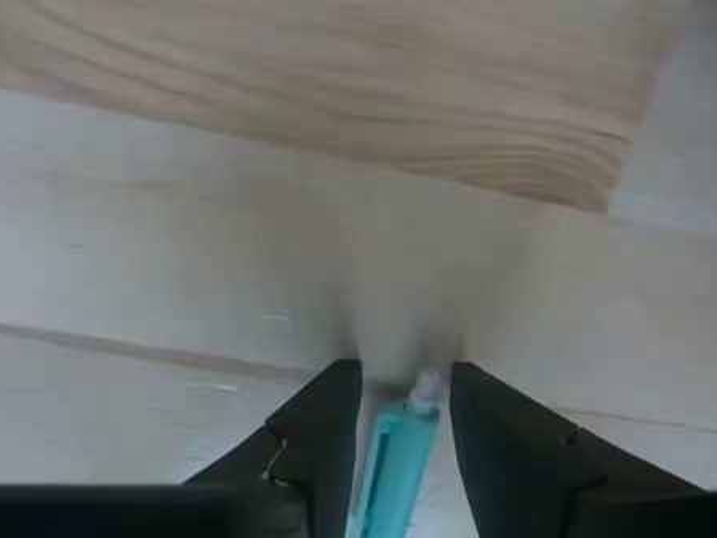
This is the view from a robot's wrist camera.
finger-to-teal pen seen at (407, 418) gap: 8 millimeters
